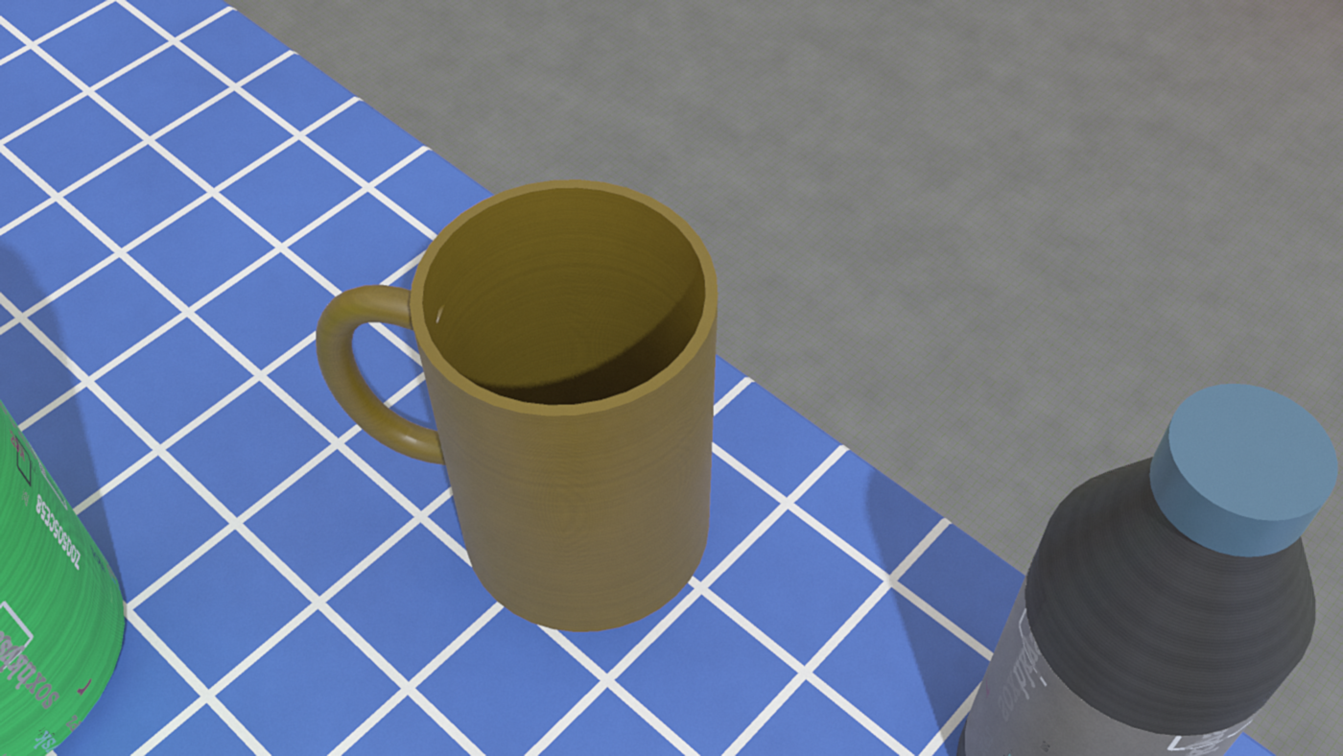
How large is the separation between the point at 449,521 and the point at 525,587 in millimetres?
49

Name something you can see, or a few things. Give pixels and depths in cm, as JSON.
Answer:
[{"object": "mug", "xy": [557, 334], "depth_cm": 41.5}]

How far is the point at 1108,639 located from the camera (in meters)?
0.282

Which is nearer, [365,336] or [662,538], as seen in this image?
[662,538]

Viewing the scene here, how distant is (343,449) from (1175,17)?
6.010 ft

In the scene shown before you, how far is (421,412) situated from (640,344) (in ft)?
0.290

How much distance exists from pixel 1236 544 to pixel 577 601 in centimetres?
19.3

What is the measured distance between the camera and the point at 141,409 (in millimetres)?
460

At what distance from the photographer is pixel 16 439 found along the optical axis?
0.347m

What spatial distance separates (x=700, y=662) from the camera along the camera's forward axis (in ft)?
1.335

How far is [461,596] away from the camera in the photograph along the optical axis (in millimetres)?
420

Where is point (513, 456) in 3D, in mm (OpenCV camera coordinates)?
(-38, 19, 341)

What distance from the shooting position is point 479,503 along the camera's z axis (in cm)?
37.2

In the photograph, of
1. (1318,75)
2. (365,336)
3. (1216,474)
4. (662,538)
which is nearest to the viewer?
(1216,474)

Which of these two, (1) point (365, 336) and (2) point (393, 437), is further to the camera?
(1) point (365, 336)

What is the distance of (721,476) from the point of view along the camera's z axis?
44.4 centimetres

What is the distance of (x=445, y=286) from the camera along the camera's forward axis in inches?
14.37

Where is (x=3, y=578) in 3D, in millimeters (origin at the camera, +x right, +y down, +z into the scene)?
(-160, 48, 338)
